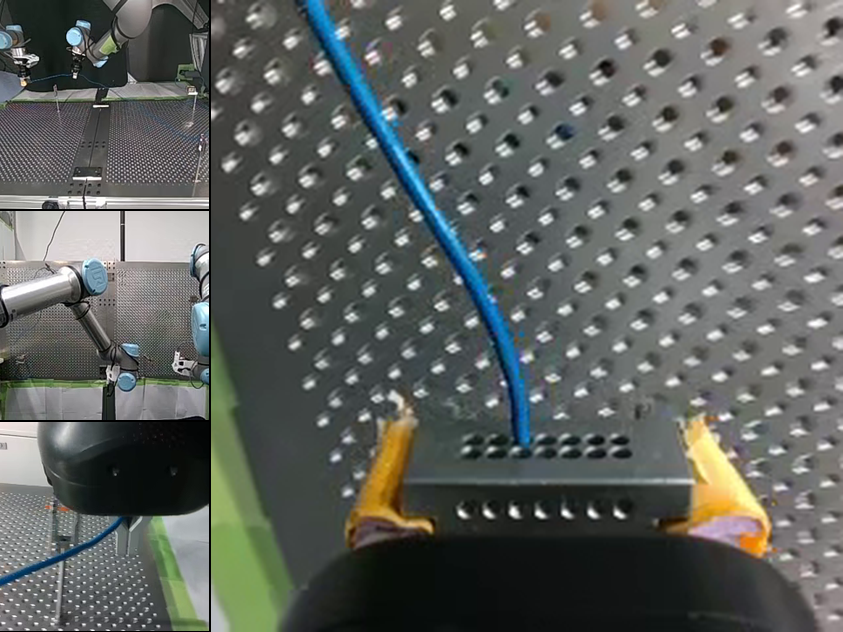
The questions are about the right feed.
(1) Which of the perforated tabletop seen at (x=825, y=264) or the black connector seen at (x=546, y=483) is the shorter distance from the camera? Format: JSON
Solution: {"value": "black connector"}
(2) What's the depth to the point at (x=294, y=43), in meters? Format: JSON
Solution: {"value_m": 0.297}
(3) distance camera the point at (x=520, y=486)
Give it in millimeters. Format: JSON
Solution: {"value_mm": 110}
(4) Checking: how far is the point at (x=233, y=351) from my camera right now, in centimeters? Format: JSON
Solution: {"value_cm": 35.3}
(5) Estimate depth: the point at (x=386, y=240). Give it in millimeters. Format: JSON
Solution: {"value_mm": 325}
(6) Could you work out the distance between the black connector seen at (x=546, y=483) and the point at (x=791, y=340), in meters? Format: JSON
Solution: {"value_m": 0.247}
